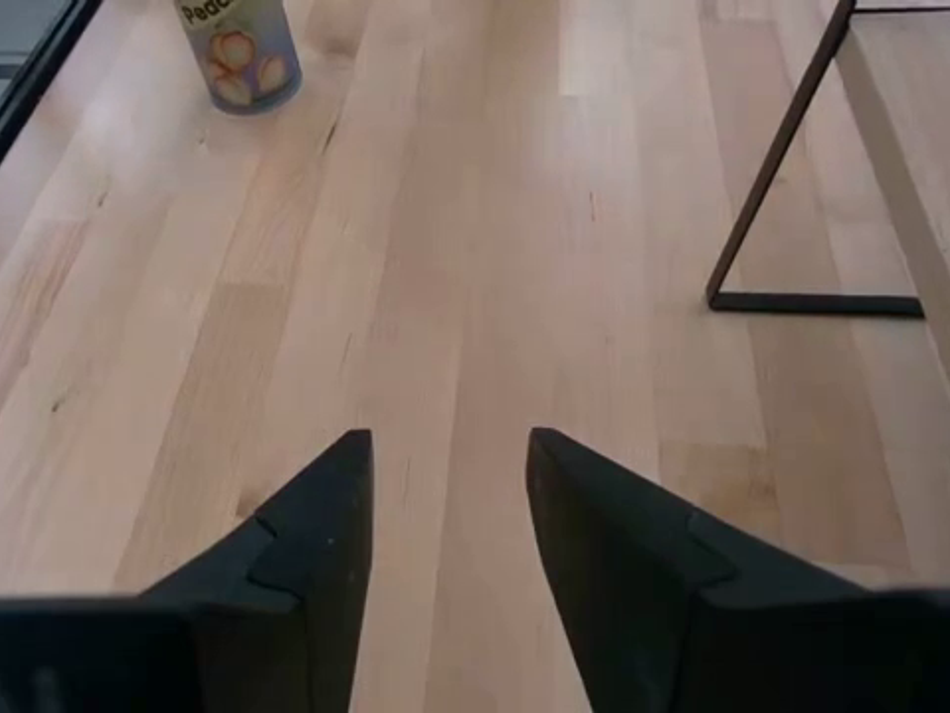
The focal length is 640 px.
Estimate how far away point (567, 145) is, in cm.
39.4
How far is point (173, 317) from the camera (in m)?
0.359
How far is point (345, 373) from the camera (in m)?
0.329
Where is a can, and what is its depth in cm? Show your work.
Location: (266, 62)
Opposite edges: (198, 62), (289, 36)
Size in pixels = sqrt((289 - 198)^2 + (62 - 36)^2) = 95 px
Physical size ≈ 6.1 cm
Depth = focal length * physical size / size in pixels = 640 * 6.1 / 95 = 41.1 cm
